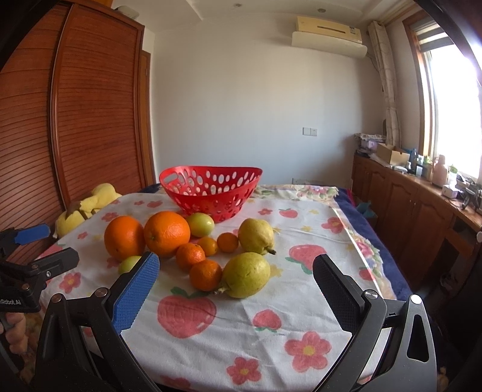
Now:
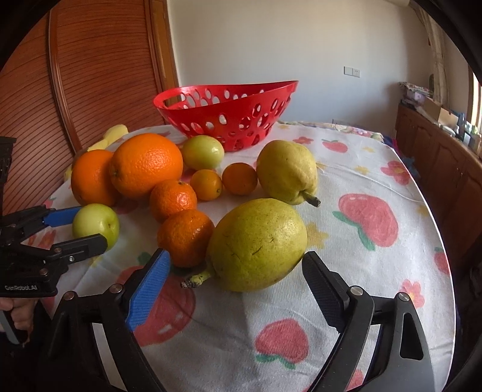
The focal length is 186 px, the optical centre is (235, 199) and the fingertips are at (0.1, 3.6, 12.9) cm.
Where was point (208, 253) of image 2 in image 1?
[224, 278]
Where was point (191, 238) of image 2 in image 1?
[213, 272]
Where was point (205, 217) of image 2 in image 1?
[217, 263]
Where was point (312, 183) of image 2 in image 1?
[271, 242]
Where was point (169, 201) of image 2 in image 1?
[193, 256]
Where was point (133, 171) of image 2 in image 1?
[167, 237]
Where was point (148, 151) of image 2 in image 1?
[174, 224]
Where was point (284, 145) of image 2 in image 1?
[254, 222]
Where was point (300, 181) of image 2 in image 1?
[264, 242]
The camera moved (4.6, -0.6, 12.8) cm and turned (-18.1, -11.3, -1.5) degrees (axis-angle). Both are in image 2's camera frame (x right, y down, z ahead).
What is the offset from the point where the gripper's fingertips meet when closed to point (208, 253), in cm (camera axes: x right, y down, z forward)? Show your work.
Same point in image 1: (224, 278)
Lens distortion: small
Corrected for the turn = (224, 278) rotated by (18.1, 11.3, 1.5) degrees = (259, 215)
Shift in x = 259 - 208 = 51 px
Pixels from centre = 259 - 235 = 24 px
Depth = (focal length * move right - pixels from centre * move ahead) / shift = (186 * 4.6 - 24 * 12.8) / 51 = (855.6 - 307.2) / 51 = 548.4 / 51 = 10.8 cm
Right of the camera = (x - centre x) * depth / focal length = (208 - 235) * 10.8 / 186 = -1.6 cm
Down from the camera = (y - centre y) * depth / focal length = (253 - 199) * 10.8 / 186 = 3.1 cm
From the fingertips = (right, down, depth) - fingertips = (-1.6, 3.1, 10.8) - (0.1, 3.6, 12.9) = (-1.7, -0.5, -2.1) cm
Between the fingers? yes
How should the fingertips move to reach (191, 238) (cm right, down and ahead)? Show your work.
Same point in image 1: (213, 272)
Lens distortion: small
Corrected for the turn = (213, 272) rotated by (18.1, 11.3, 1.5) degrees = (249, 209)
Shift in x = 249 - 191 = 58 px
Pixels from centre = 249 - 235 = 14 px
Depth = (focal length * move right - pixels from centre * move ahead) / shift = (186 * 4.6 - 14 * 12.8) / 58 = (855.6 - 179.2) / 58 = 676.4 / 58 = 11.7 cm
Right of the camera = (x - centre x) * depth / focal length = (191 - 235) * 11.7 / 186 = -2.8 cm
Down from the camera = (y - centre y) * depth / focal length = (238 - 199) * 11.7 / 186 = 2.5 cm
From the fingertips = (right, down, depth) - fingertips = (-2.8, 2.5, 11.7) - (0.1, 3.6, 12.9) = (-2.9, -1.1, -1.2) cm
Between the fingers? maybe
